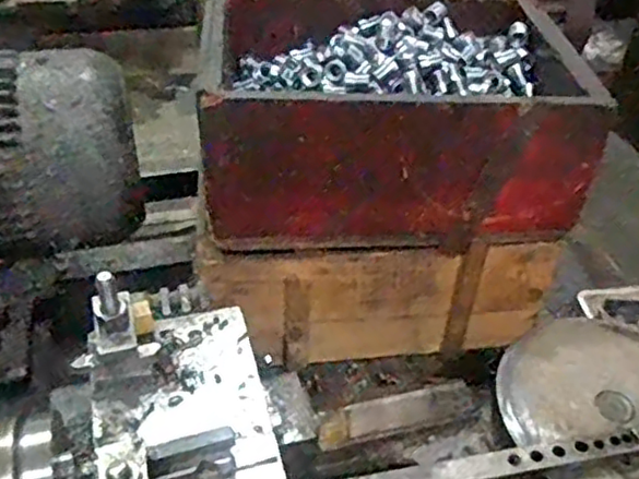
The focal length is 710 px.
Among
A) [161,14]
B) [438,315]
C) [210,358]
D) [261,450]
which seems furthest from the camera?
[161,14]

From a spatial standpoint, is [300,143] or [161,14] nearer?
[300,143]

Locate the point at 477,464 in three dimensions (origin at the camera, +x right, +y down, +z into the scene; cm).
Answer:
(11.4, 16.2, 50.6)

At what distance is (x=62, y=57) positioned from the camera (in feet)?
2.211

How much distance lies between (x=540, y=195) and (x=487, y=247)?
71mm

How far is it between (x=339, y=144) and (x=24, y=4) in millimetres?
913

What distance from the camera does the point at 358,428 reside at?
58.4cm

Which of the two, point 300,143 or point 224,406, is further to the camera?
point 300,143

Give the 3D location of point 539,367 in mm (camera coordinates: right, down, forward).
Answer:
(185, 108, 589)

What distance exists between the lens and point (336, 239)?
0.658 meters

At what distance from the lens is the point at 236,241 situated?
2.104 feet

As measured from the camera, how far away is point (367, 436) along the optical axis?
1.915 ft

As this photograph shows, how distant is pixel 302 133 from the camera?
58.1cm

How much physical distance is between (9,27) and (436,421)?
108.0cm

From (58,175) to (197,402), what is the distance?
0.884 ft

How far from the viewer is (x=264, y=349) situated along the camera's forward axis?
74.1 cm

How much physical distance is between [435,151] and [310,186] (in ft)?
0.366

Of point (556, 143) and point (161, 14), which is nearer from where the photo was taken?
point (556, 143)

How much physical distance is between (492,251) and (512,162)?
0.104 m

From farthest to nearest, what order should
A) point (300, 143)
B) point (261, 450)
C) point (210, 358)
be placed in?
point (300, 143) → point (210, 358) → point (261, 450)

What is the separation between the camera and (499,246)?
0.680 metres

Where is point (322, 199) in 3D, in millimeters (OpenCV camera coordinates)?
(4, -36, 628)

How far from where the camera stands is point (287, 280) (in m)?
0.681
